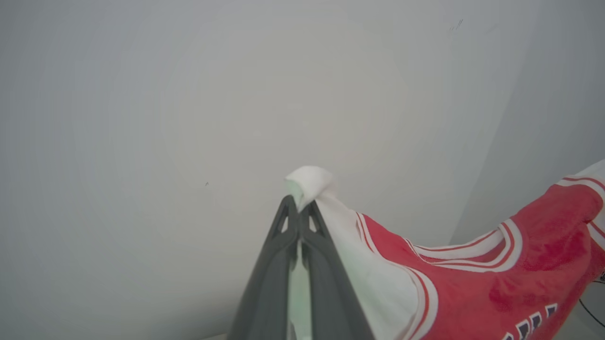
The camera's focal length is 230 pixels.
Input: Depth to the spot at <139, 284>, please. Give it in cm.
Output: 53.1 centimetres.
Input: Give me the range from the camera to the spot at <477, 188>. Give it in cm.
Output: 66.9 centimetres.
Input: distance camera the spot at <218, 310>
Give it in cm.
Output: 61.9 centimetres.
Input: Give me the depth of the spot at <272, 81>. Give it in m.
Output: 0.411 metres.
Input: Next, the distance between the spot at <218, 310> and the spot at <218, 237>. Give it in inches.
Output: 10.0 inches.
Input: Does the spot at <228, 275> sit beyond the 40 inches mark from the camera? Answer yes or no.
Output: No.
